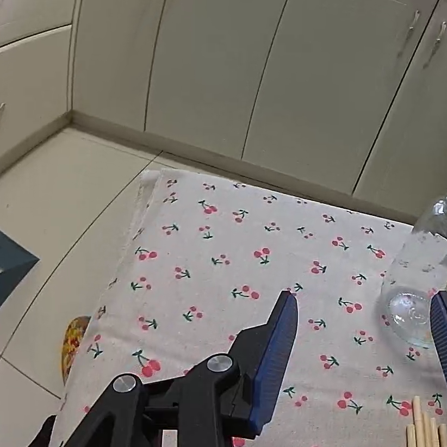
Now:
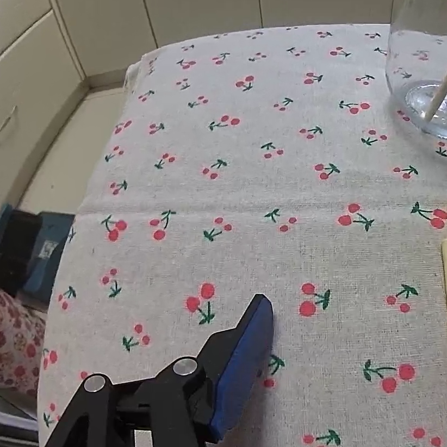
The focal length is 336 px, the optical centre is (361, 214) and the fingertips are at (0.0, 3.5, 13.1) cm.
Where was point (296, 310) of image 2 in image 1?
out of view
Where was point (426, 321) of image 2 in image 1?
out of view
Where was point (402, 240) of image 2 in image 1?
[379, 423]
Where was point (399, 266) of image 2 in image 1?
[377, 440]
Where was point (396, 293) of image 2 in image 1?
out of view
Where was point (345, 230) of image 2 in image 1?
[342, 412]
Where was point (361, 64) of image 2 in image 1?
[356, 262]
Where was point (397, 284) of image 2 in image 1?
out of view
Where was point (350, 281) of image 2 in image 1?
out of view
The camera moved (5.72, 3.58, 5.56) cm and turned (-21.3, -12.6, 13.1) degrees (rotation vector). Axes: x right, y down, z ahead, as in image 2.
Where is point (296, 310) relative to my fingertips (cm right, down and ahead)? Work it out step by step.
In image 1: out of view, so can't triangulate
Depth by eye ≈ 12.7 cm
Right of the camera ≈ -2.6 cm
Down from the camera ≈ 3.8 cm
From the fingertips = (right, down, depth) - fingertips = (-2.6, 3.8, 12.7) - (0.0, 3.5, 13.1) = (-2.6, 0.3, -0.4) cm
Is that point where the fingertips would close? maybe
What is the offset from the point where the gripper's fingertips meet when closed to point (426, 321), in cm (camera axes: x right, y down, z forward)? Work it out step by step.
In image 1: out of view, so can't triangulate
Depth by eye ≈ 12.8 cm
Right of the camera ≈ 2.6 cm
Down from the camera ≈ 4.3 cm
From the fingertips = (right, down, depth) - fingertips = (2.6, 4.3, 12.8) - (0.0, 3.5, 13.1) = (2.6, 0.8, -0.3) cm
Is that point where the fingertips would close? maybe
